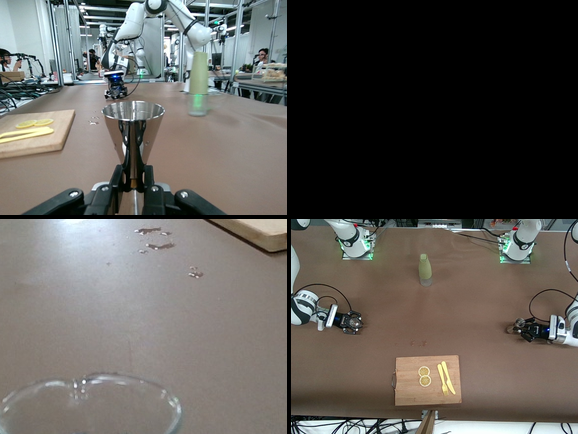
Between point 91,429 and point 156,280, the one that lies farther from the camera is point 156,280.
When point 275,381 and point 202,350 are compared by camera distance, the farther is point 202,350.
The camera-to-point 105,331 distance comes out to 26.5cm.
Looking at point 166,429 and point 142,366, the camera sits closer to point 166,429.
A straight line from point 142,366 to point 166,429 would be 7.3cm long.
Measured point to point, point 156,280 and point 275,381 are 15.5cm apart.
